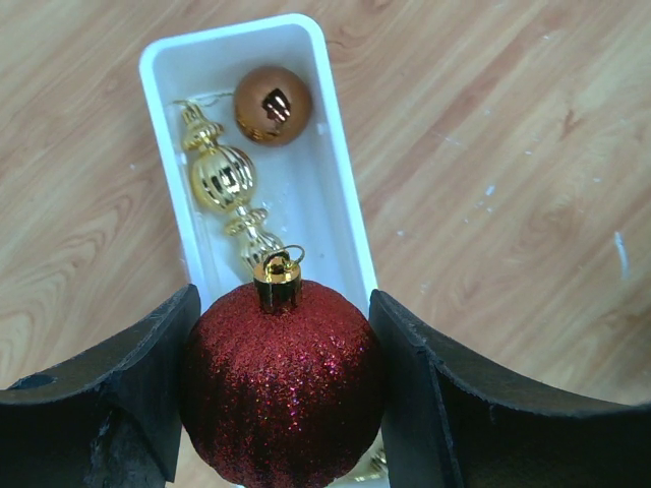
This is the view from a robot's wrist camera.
If someone said the red glitter ball located at 282,390 is nearer the camera than the brown ball located at 273,104, would they be right or wrong?
A. right B. wrong
Answer:
A
Suppose one were moved onto the camera's line of sight to the other, both keeping their distances. Which of the brown ball located at 273,104 or the red glitter ball located at 282,390 would be blocked?
A. the red glitter ball B. the brown ball
Answer:
B
